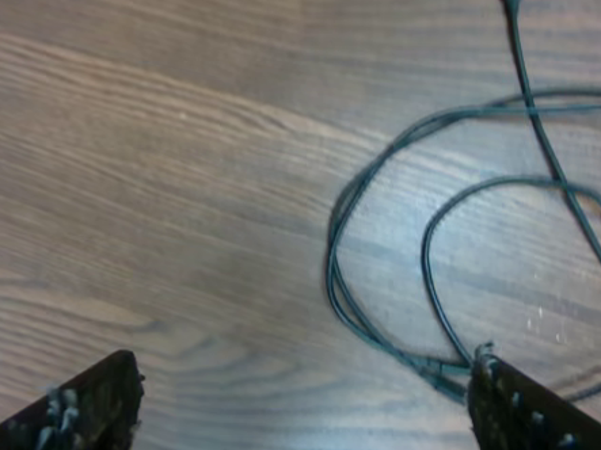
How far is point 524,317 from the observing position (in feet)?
0.939

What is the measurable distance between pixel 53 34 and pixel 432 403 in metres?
0.367

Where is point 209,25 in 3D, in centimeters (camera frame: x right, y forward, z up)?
(-6.4, 30.8, 14.1)

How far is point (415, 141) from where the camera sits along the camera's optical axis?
0.295m

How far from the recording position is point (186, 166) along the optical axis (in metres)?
0.304

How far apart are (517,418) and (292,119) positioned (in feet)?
0.833

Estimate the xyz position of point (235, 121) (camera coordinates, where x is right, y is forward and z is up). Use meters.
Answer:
(-0.045, 0.304, 0.072)

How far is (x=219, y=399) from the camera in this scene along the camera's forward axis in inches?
11.66

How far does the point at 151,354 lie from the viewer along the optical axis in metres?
0.300

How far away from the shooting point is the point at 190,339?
11.76 inches

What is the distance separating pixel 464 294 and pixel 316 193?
119mm

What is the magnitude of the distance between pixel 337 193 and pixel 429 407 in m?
0.154

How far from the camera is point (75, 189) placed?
0.308m

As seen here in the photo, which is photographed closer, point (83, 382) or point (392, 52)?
point (83, 382)

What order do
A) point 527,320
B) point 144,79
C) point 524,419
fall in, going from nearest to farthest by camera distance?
point 524,419
point 527,320
point 144,79

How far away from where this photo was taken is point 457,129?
0.294 m

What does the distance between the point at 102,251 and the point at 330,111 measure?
0.184 meters

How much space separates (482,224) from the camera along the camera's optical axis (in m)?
0.290

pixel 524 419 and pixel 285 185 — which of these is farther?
pixel 285 185

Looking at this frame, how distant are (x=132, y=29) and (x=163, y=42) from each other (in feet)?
0.082

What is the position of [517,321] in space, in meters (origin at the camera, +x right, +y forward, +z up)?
(0.143, 0.286, -0.064)

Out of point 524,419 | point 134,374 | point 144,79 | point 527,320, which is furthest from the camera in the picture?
point 144,79
